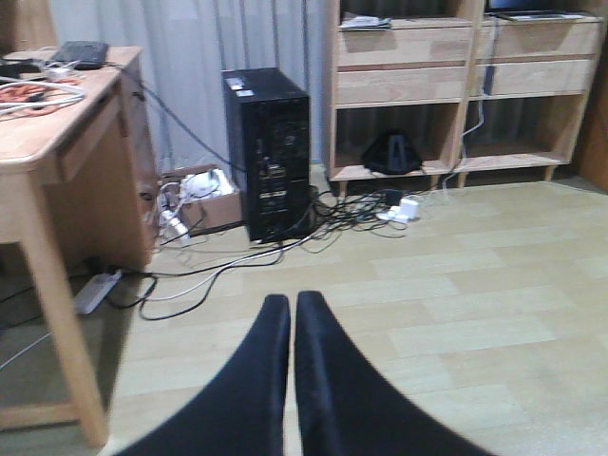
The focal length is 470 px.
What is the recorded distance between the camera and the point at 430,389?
1234mm

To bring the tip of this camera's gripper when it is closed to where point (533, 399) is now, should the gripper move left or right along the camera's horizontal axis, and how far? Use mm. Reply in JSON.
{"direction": "right", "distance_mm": 607}

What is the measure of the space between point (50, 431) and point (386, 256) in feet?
3.940

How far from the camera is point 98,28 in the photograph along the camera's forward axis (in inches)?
80.88

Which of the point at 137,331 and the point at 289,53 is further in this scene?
the point at 289,53

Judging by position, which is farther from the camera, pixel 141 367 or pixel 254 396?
pixel 141 367

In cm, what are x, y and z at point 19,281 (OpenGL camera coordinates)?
(-97.0, -26.5, -167.9)

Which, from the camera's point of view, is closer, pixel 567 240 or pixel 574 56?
pixel 567 240

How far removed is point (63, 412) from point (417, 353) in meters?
0.917

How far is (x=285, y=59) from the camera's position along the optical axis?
7.541ft

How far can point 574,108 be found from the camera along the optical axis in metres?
2.211

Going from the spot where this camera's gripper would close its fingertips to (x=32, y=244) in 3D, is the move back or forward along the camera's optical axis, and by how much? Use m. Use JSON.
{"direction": "forward", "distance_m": 0.748}

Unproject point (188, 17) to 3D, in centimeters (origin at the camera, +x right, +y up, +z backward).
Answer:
(-47.3, 85.6, -213.4)

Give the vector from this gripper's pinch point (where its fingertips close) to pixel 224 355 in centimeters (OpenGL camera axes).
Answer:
(-19.8, -39.8, -123.5)

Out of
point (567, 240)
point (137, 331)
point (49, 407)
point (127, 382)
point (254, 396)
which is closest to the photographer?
point (254, 396)

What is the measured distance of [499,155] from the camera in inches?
93.60

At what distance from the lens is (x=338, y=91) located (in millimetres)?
1968

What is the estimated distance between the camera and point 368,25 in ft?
6.073

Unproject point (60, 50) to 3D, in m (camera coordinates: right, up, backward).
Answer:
(-0.732, 0.491, -1.489)

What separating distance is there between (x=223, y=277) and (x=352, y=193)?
854 mm

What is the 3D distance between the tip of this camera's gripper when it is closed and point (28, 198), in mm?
850

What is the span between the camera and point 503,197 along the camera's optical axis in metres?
2.216

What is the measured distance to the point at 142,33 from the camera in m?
2.116

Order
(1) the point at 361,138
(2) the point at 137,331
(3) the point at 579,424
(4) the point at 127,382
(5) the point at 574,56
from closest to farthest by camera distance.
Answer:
(3) the point at 579,424 → (4) the point at 127,382 → (2) the point at 137,331 → (5) the point at 574,56 → (1) the point at 361,138

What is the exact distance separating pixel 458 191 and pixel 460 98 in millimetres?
462

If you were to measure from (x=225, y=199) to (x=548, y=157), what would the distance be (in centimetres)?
160.7

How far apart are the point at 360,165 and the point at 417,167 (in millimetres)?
269
